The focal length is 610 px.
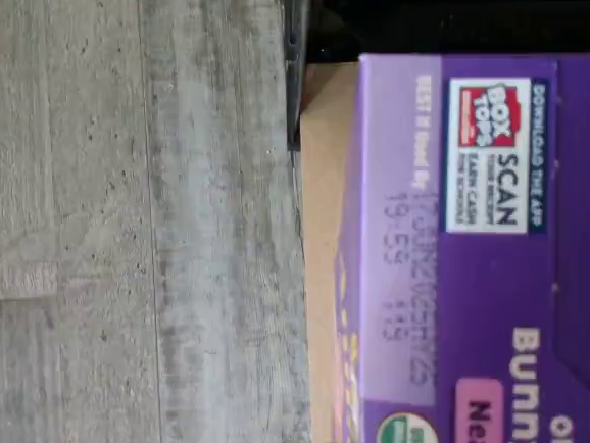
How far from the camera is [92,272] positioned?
1.208 ft

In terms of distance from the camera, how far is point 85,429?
36.5 centimetres

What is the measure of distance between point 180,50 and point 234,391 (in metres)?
0.208

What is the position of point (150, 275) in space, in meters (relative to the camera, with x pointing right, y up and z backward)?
(-0.087, -0.032, -0.369)

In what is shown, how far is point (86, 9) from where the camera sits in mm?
373

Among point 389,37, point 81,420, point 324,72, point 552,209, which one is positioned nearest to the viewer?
point 552,209

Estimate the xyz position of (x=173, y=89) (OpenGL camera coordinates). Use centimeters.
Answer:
(-7.4, 8.0, -37.4)

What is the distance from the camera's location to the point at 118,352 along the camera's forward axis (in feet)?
1.204

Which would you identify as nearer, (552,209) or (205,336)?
(552,209)

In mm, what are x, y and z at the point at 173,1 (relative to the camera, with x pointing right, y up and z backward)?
(-73, 132, -375)

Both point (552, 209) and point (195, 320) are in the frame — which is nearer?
point (552, 209)

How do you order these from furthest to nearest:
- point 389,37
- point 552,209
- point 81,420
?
point 81,420, point 389,37, point 552,209

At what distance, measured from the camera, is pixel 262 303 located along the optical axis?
1.219ft

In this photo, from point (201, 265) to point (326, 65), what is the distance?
142 mm

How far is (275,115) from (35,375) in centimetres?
21.0

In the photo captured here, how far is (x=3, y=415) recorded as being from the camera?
1.193 feet

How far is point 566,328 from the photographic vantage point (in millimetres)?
104

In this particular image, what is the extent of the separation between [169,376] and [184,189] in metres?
0.112

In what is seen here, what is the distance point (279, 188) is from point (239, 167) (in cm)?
2.7

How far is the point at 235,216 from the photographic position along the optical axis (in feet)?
1.222

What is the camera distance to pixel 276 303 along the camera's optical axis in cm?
37.2

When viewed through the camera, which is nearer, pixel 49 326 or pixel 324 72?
pixel 324 72

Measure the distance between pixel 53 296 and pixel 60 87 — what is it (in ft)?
0.409
